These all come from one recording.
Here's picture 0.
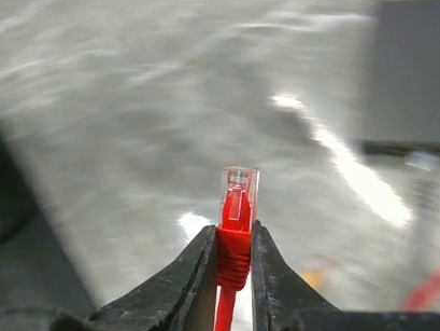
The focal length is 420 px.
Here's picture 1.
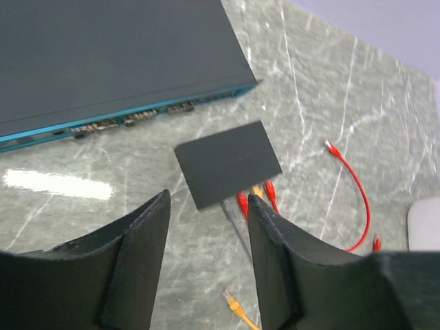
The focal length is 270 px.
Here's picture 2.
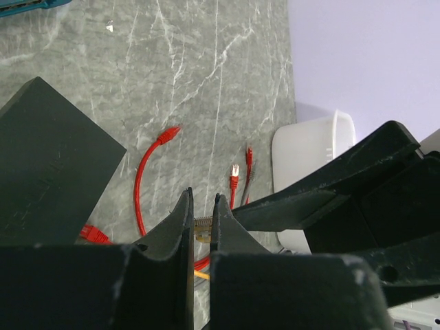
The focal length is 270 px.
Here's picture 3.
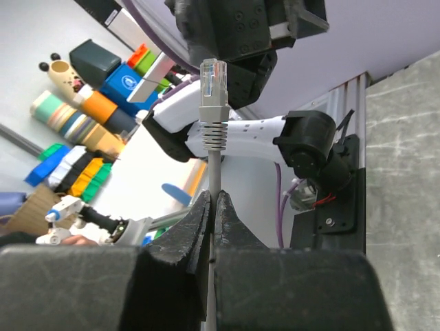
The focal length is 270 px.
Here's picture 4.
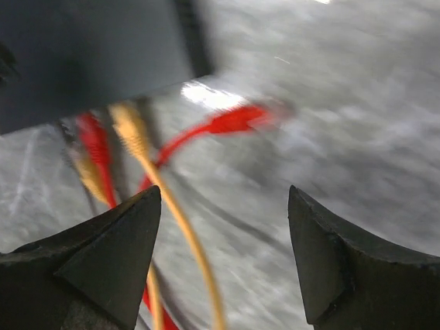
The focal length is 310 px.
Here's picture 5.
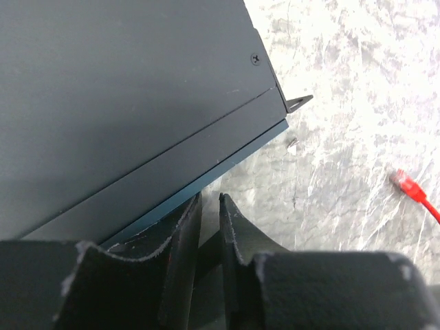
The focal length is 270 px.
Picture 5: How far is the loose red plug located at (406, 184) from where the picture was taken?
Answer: Around 10.4 inches.
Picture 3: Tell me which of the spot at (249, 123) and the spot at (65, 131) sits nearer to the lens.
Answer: The spot at (249, 123).
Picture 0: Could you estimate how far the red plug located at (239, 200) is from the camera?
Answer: Around 5.6 inches.
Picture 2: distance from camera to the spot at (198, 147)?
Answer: Looks like 16.2 inches.
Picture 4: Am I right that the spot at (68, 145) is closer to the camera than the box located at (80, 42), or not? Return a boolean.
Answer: False
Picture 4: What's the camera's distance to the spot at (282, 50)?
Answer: The spot at (282, 50) sits about 5.6 inches away.
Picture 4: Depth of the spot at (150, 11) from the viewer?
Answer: 5.3 inches from the camera.
